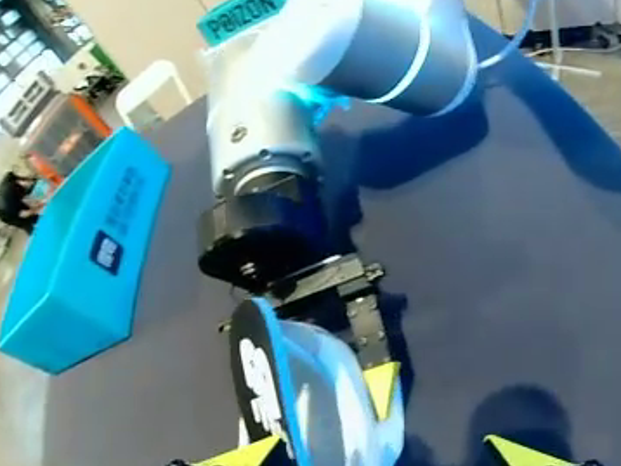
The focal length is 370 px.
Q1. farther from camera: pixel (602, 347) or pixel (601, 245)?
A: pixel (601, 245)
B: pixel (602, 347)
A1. A: pixel (601, 245)

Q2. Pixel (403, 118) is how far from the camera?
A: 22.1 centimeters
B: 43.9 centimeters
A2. B: 43.9 centimeters

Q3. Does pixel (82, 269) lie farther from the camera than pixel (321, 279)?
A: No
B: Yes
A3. B: Yes

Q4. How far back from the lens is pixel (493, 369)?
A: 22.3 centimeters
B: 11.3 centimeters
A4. A: 22.3 centimeters

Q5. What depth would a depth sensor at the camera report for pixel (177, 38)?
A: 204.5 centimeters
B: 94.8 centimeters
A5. A: 204.5 centimeters

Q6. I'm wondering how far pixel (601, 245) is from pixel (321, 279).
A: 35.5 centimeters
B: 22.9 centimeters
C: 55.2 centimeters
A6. B: 22.9 centimeters

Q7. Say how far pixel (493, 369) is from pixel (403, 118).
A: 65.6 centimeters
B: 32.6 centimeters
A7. B: 32.6 centimeters

